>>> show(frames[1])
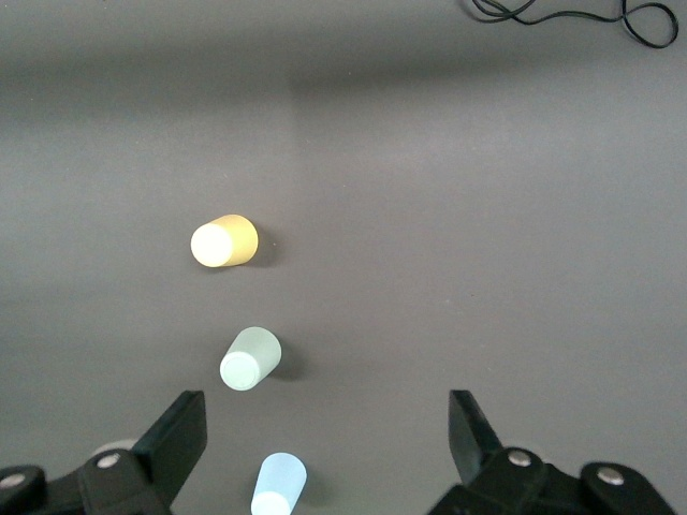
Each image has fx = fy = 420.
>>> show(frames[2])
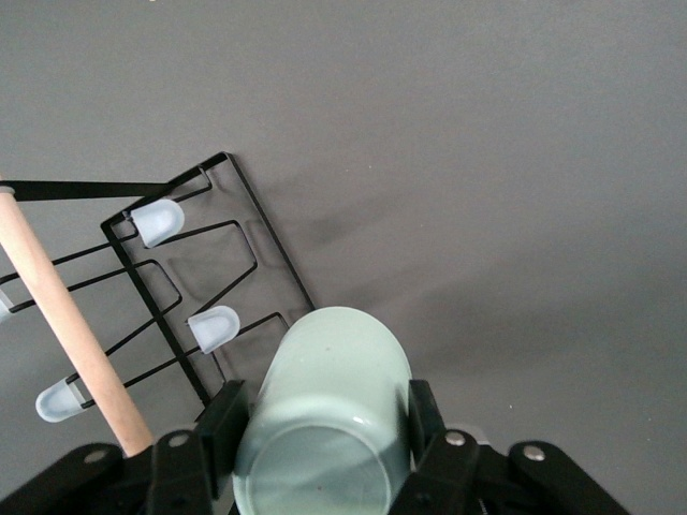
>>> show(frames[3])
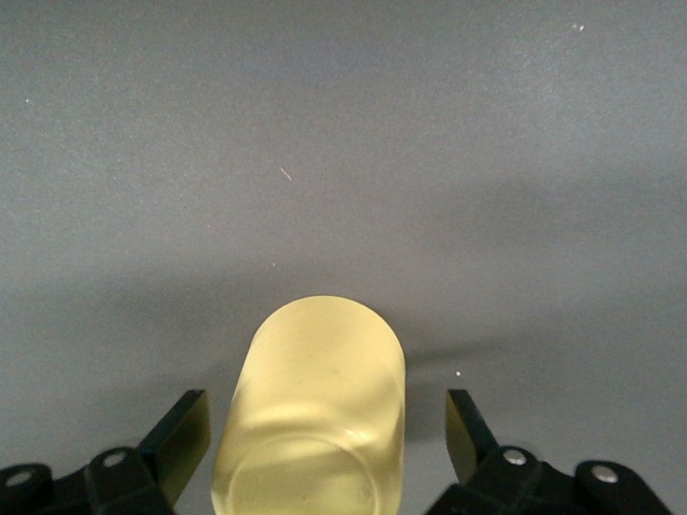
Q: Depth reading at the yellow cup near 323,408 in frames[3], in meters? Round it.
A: The camera is 0.12 metres from the yellow cup near 323,408 in frames[3].
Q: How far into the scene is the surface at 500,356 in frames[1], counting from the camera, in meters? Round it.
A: It's 0.62 metres away.
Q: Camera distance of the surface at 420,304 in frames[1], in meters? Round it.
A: 0.62 metres from the camera.
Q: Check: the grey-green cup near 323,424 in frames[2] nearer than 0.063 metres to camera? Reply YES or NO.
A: NO
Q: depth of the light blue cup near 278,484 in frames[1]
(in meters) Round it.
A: It's about 0.61 metres away.
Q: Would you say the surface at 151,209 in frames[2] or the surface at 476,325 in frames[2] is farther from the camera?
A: The surface at 476,325 in frames[2] is the farther one.
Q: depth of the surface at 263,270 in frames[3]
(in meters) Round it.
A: It's 0.19 metres away.
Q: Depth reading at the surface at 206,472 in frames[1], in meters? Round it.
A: I'd say 0.68 metres.
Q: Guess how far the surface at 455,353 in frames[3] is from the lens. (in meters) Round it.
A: The depth is 0.20 metres.
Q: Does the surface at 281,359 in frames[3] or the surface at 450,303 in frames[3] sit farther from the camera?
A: Farther: the surface at 450,303 in frames[3]
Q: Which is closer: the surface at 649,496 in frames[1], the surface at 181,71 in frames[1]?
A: That would be the surface at 649,496 in frames[1].
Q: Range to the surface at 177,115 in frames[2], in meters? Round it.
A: 0.35 metres from the camera.
